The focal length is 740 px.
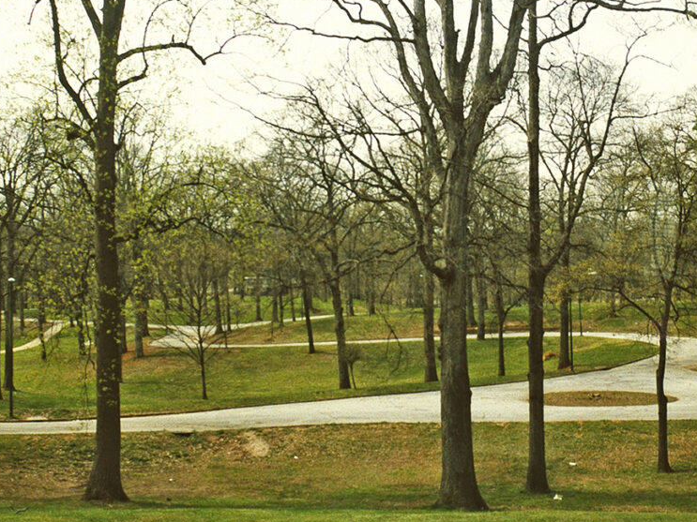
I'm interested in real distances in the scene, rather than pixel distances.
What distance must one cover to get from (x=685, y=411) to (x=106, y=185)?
57.0 ft

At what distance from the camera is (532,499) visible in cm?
1376

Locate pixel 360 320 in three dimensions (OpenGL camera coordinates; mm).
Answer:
(896, -4282, -53491)

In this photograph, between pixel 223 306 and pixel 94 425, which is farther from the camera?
pixel 223 306

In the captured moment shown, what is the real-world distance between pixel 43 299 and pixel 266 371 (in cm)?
2860

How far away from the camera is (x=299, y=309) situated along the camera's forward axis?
6463 centimetres

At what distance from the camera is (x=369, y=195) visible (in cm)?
1137

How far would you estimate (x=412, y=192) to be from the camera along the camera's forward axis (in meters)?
12.2

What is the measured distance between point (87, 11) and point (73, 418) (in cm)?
1413

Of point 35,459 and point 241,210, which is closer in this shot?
point 241,210

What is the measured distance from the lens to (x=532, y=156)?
1361cm

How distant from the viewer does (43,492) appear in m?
14.9

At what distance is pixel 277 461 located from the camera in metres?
18.4

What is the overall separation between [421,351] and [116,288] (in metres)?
31.4

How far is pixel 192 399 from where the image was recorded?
28966 millimetres

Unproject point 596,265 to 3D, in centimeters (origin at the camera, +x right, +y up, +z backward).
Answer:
(544, -10, -1604)

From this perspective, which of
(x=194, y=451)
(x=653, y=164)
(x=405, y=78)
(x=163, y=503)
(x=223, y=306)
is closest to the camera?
(x=405, y=78)

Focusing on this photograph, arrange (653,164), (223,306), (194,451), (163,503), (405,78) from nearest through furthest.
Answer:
1. (405,78)
2. (163,503)
3. (653,164)
4. (194,451)
5. (223,306)

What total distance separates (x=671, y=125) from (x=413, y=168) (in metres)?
5.94

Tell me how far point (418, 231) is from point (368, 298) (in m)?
38.9

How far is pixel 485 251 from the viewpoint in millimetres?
11917

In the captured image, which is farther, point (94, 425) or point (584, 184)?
point (94, 425)

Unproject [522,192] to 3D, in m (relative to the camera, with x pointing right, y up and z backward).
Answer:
(3.60, 1.42, -15.21)
